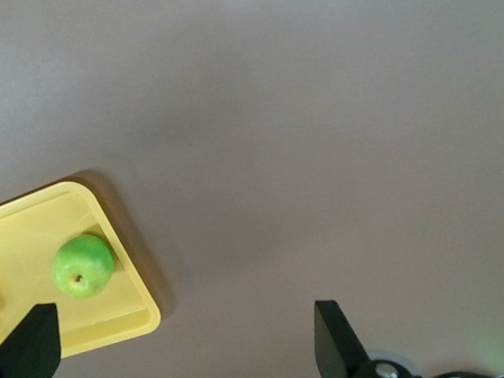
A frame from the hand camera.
Operator: Does the small round bright-green apple lie closer than 27 centimeters to the tips of the claw? Reply YES or NO.
Robot: NO.
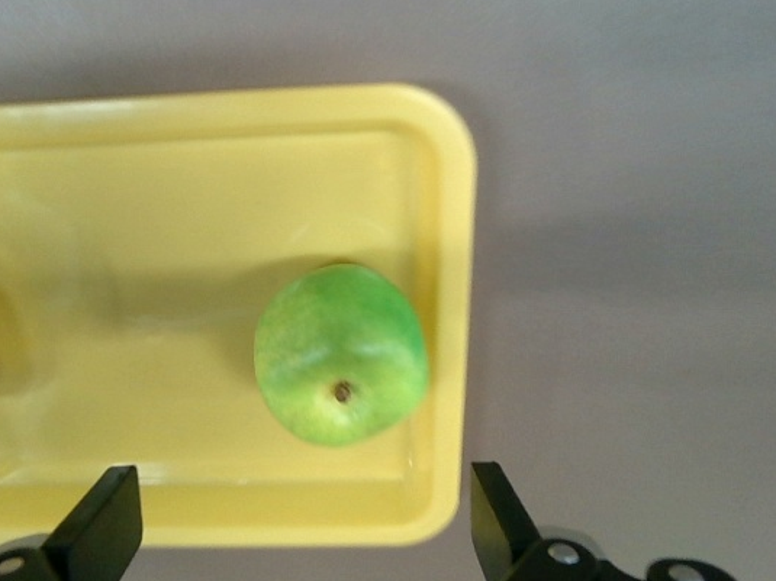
Operator: Does the small round bright-green apple lie closer than 5 centimeters to the tips of the claw? Reply YES or NO.
Robot: NO.
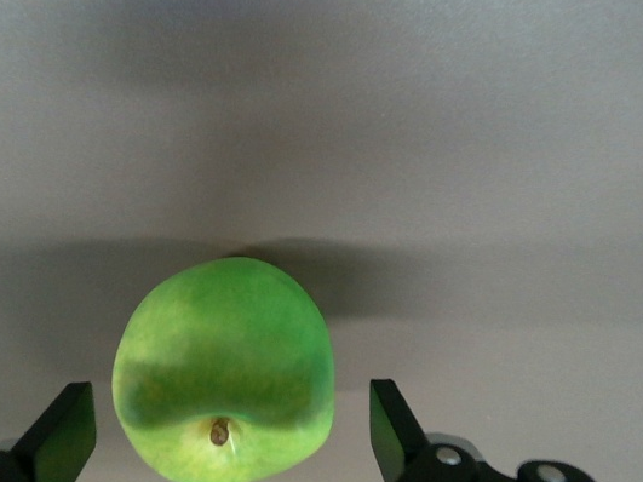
Operator: Does the small round bright-green apple lie closer than 4.9 centimeters to the tips of the claw? Reply YES or NO.
Robot: YES.
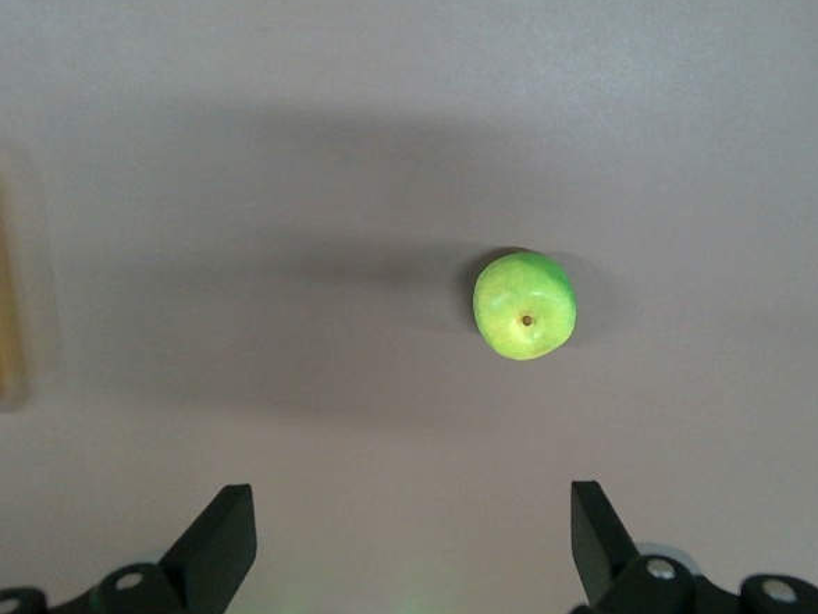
Operator: Does the small round bright-green apple lie closer than 40 centimeters to the tips of the claw? Reply YES or NO.
Robot: YES.
